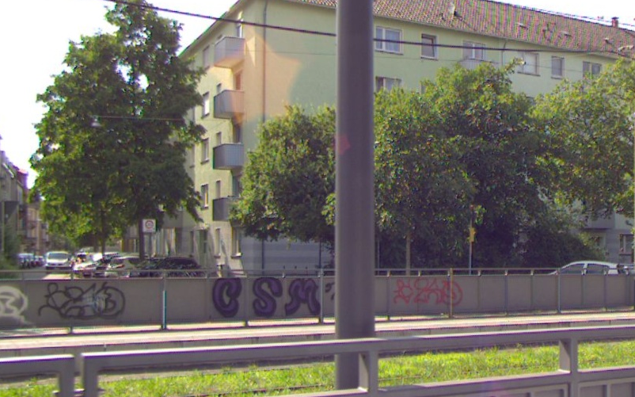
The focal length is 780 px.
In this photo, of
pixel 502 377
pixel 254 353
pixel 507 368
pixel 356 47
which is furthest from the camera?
pixel 254 353

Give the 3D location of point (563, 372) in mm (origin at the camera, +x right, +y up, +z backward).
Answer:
(3057, -2074, -9337)

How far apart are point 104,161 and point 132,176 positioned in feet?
11.4

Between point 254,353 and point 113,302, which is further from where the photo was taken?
point 113,302

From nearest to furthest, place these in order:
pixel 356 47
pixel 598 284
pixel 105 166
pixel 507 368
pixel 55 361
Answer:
pixel 356 47, pixel 507 368, pixel 55 361, pixel 598 284, pixel 105 166

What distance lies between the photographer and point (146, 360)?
10.8m

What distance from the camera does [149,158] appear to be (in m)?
40.1

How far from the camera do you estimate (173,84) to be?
4259 centimetres

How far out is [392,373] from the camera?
31.7 feet

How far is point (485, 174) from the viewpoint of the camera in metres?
28.9

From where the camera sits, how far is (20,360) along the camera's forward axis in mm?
10138

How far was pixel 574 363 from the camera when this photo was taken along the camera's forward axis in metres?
9.98

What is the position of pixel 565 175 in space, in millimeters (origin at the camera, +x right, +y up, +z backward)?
(11024, 1005, -33622)

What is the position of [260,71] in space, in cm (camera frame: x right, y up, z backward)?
(-284, 632, -4156)

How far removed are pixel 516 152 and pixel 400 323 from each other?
1794cm

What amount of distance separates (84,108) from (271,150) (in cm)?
1478

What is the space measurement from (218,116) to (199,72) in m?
5.38

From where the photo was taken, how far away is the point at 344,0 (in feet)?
7.22

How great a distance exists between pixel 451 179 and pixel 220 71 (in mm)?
25636

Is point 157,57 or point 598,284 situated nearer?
point 598,284

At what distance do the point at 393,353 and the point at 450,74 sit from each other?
21344 mm

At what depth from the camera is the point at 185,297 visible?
44.3 feet

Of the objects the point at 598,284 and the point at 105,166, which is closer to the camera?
the point at 598,284
